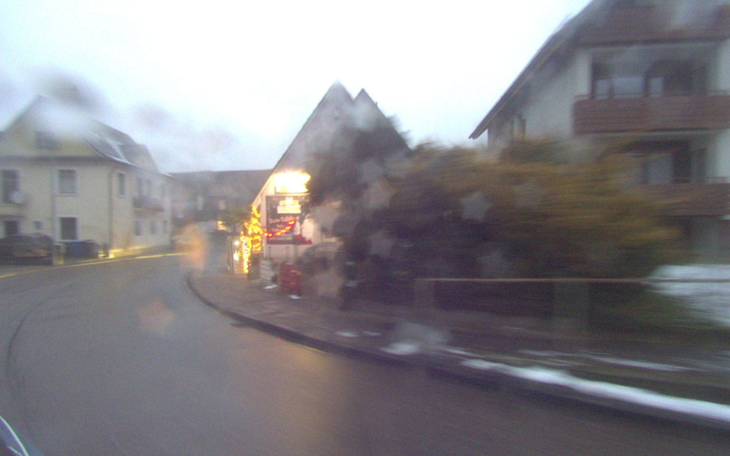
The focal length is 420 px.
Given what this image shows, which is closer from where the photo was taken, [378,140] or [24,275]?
[378,140]

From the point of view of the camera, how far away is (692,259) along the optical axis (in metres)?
5.36

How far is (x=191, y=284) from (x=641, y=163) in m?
13.3

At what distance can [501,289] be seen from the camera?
260 inches

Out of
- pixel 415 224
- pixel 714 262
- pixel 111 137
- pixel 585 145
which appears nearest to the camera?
pixel 714 262

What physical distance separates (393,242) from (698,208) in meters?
4.36

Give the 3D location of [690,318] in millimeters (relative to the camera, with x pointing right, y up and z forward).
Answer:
(3956, -1075, 5236)

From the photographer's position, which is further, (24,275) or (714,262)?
(24,275)

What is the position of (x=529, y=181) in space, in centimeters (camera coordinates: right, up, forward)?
(224, 62, 581)

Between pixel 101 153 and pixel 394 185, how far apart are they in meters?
28.8

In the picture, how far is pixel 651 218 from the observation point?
5.34 m

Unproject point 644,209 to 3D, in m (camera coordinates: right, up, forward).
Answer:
(3.55, 0.23, 5.46)

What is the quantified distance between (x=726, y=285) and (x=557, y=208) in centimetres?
319

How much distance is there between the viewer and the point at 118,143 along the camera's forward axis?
1350 inches

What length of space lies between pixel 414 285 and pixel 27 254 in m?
25.0

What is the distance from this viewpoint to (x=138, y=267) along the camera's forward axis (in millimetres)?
21619

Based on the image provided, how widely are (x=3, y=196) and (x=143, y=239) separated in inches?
370

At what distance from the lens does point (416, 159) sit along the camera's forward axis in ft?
23.9

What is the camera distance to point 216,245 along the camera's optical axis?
155 ft

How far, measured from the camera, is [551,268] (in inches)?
243

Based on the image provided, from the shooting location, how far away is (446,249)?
7.06m

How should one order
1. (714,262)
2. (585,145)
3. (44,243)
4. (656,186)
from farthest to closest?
(44,243), (585,145), (656,186), (714,262)

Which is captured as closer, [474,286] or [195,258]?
[474,286]
